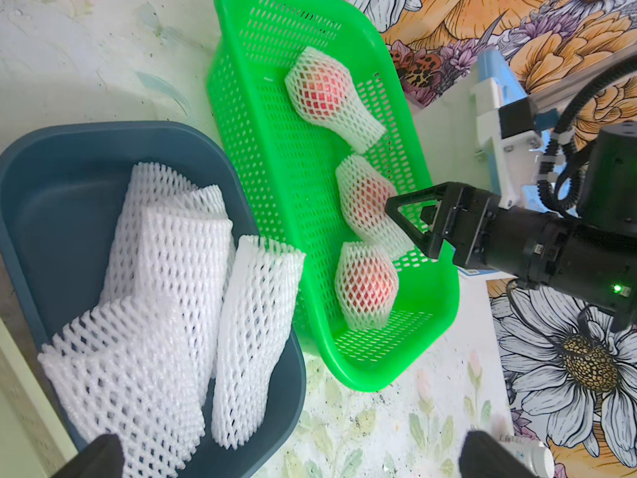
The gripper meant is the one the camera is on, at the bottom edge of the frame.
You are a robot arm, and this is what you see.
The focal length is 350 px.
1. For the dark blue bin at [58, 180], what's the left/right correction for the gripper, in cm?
Left 17.3 centimetres
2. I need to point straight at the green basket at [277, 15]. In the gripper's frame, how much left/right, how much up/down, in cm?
Left 1.9 centimetres, then up 13.3 centimetres
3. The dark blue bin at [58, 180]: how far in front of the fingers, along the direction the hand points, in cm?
About 18.9 centimetres
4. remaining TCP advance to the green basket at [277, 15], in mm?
About 374 millimetres
